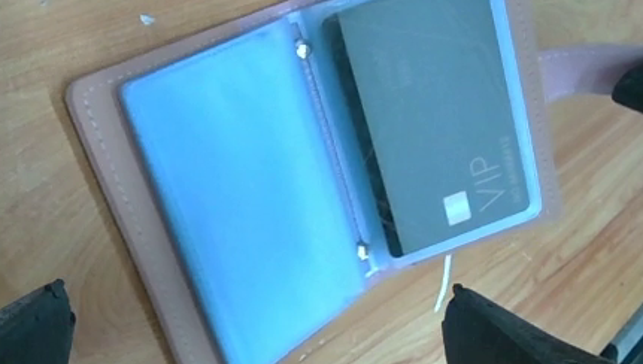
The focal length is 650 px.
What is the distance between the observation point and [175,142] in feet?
0.564

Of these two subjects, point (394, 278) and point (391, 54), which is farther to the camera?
point (394, 278)

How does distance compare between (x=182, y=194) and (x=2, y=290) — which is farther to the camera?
(x=182, y=194)

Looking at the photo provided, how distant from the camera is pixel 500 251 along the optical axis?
0.302 meters

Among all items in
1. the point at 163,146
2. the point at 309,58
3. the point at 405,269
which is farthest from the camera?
the point at 405,269

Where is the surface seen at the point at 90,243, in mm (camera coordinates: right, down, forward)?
(-61, 16, 165)

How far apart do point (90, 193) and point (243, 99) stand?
0.052 metres

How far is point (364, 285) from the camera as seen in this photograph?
0.227 meters

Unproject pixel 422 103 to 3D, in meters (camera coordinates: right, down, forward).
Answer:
(0.032, -0.025, 0.215)

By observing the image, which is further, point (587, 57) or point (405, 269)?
point (405, 269)

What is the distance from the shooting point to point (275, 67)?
0.644ft

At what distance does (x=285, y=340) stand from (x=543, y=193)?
107mm

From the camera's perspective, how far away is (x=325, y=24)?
208 millimetres

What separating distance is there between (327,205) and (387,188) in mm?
22

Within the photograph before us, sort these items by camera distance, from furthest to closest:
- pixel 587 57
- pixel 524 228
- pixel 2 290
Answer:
pixel 524 228
pixel 587 57
pixel 2 290

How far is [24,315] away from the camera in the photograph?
11.3cm

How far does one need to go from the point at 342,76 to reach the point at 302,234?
0.053 metres

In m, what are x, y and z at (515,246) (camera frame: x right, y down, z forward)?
(0.090, 0.031, 0.312)

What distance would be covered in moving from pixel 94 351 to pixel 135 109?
65 millimetres

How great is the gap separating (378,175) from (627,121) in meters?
0.238

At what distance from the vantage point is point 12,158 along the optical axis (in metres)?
0.151

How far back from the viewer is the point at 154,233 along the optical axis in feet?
0.580

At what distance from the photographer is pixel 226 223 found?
7.25 inches
